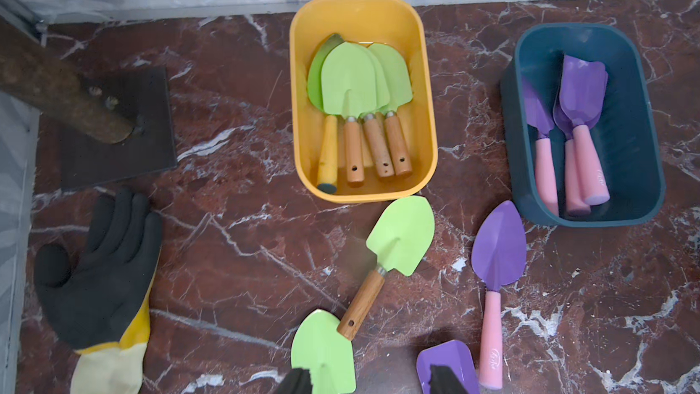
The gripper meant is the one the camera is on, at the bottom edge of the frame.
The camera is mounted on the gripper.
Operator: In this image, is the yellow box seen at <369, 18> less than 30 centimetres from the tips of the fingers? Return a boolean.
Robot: False
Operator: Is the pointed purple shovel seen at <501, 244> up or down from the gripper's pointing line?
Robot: Down.
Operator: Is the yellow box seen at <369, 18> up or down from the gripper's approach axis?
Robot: Up.
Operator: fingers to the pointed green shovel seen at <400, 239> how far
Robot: 28.3 centimetres.
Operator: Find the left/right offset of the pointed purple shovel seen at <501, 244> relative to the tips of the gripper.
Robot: 17.5 centimetres right.
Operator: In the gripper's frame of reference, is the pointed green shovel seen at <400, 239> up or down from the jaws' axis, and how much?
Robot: 10.1 centimetres down.
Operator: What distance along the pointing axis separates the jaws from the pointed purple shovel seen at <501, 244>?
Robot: 25.9 centimetres.
